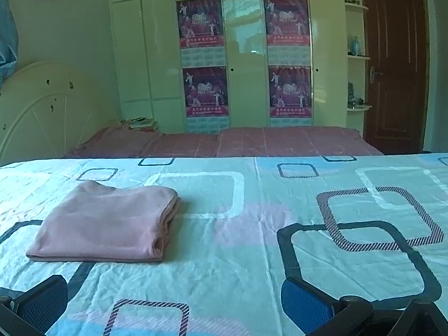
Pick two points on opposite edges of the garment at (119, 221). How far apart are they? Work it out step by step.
Physical size ~ 25.5 cm
Edge pixels: (43, 220), (171, 222)
Apparent size = sqrt((171 - 43)**2 + (222 - 220)**2) = 128 px
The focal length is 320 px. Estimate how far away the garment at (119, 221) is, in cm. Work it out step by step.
Distance = focal length * physical size / apparent size = 320 * 25.5 / 128 = 63.8 cm
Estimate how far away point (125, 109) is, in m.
3.004
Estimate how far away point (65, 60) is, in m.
1.993
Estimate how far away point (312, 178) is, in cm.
79.0
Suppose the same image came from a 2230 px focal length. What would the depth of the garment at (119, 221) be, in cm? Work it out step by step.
Distance = focal length * physical size / apparent size = 2230 * 25.5 / 128 = 444.3 cm
